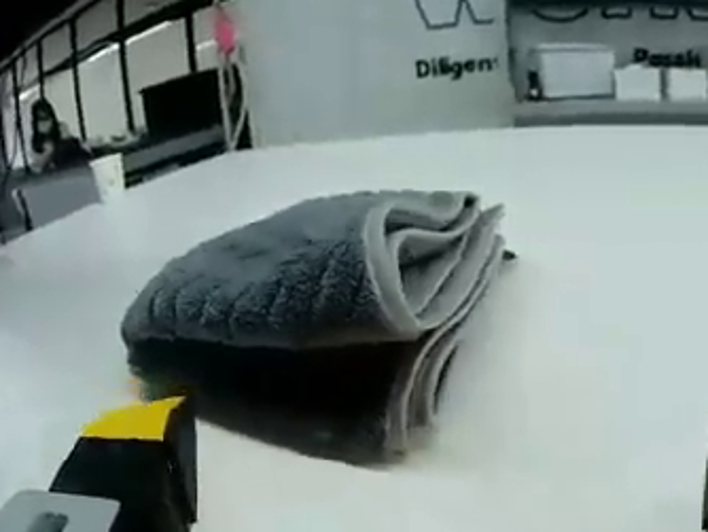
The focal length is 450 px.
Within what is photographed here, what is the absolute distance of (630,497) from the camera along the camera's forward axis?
117 millimetres

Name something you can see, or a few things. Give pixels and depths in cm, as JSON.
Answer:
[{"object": "folded grey towel", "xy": [323, 299], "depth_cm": 15.7}]

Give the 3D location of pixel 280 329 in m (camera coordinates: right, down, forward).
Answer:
(-0.028, 0.024, 0.165)

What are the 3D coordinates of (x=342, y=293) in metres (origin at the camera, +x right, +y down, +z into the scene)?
(-0.004, 0.009, 0.153)

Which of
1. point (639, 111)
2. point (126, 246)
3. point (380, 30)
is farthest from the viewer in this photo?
point (380, 30)

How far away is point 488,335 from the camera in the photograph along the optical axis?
0.229 metres

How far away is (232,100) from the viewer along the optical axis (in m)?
2.673

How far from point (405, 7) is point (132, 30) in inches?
116.80

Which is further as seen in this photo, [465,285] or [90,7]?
[90,7]

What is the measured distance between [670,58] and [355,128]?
1.987 metres

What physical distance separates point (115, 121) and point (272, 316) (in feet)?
16.147

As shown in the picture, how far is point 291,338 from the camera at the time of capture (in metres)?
0.166

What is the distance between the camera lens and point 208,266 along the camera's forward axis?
211mm

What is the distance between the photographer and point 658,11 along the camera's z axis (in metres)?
1.773

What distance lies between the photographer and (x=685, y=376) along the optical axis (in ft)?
0.521

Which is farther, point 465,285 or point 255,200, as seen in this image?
point 255,200

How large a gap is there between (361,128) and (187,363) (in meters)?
2.684

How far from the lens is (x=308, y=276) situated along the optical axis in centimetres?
16.1
